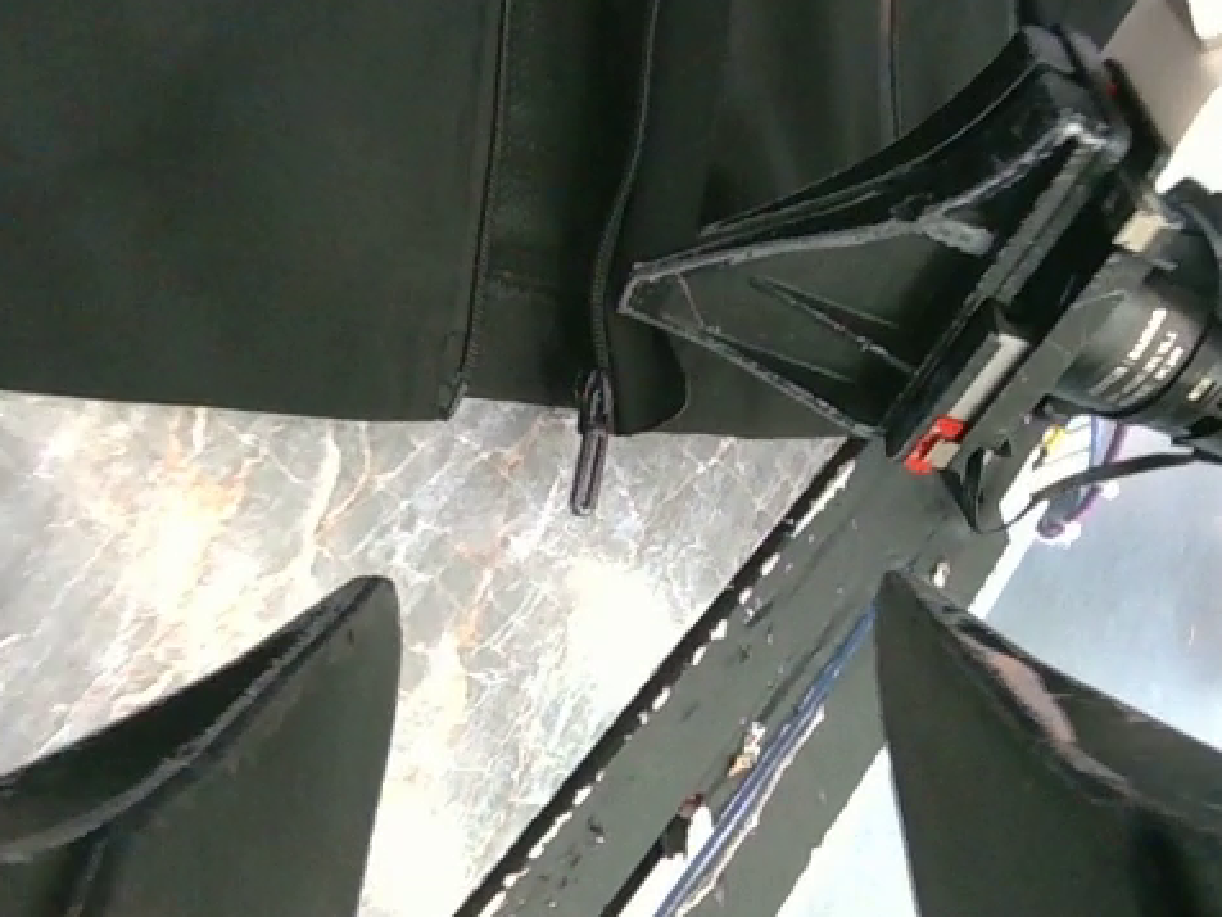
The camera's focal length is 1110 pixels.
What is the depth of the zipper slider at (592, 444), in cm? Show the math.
Real size ≈ 4.3 cm
Edges: (587, 515), (598, 369)
Apparent size = sqrt((598 - 587)^2 + (515 - 369)^2) = 146 px
Distance from the camera = focal length * real size / apparent size = 1110 * 4.3 / 146 = 32.7 cm
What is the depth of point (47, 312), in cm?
21.1
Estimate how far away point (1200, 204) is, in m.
0.270
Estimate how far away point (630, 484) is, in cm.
34.1
